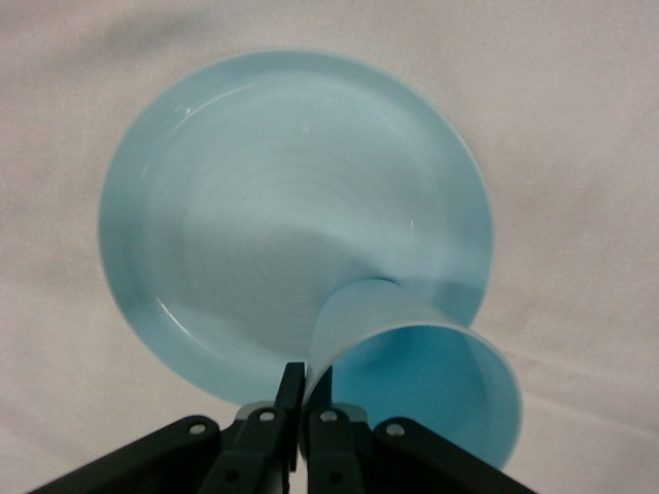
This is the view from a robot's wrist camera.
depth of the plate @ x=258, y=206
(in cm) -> 19.4cm
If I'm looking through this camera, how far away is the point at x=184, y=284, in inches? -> 8.3in
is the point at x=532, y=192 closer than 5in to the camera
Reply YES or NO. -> NO
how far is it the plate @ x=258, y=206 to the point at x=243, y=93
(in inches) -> 2.0in
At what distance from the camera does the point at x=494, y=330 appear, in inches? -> 8.7in
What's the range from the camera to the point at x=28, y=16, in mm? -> 168mm
